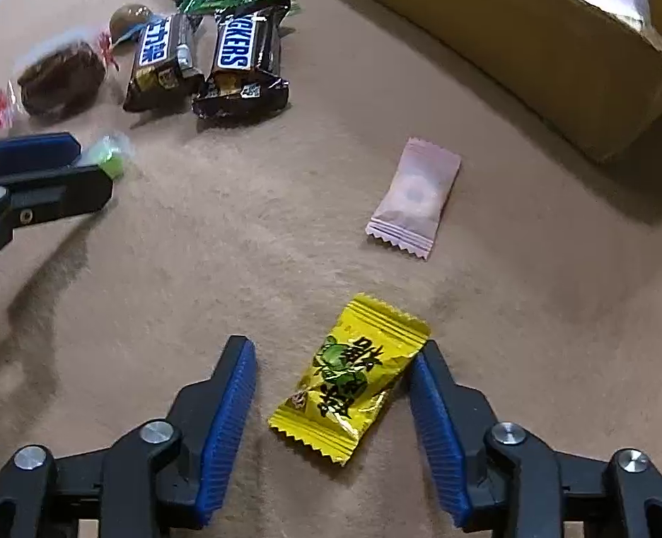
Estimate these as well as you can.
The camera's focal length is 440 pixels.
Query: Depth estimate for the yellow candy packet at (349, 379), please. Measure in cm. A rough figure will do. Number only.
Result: 11
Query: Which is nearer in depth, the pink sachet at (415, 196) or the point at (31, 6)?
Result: pink sachet at (415, 196)
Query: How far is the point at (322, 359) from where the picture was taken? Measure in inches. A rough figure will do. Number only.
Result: 5
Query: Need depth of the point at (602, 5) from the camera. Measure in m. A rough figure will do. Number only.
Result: 0.15
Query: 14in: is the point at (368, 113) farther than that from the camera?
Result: no
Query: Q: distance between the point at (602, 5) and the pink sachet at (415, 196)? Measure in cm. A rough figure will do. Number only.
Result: 14
